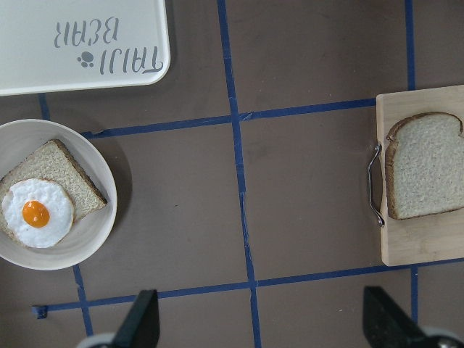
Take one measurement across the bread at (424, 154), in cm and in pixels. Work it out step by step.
Real size ≈ 13.3 cm
Endpoints: (424, 113), (424, 214)
Size in the image = 214 - 113 = 101 px
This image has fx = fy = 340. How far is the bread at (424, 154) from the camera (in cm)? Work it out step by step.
Depth = focal length * real size / size in the image = 340 * 13.3 / 101 = 44.8 cm
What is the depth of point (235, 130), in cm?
44.6
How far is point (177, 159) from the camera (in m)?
0.45
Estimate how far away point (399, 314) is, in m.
0.12
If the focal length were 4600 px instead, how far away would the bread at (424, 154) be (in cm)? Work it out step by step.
Depth = focal length * real size / size in the image = 4600 * 13.3 / 101 = 605.7 cm
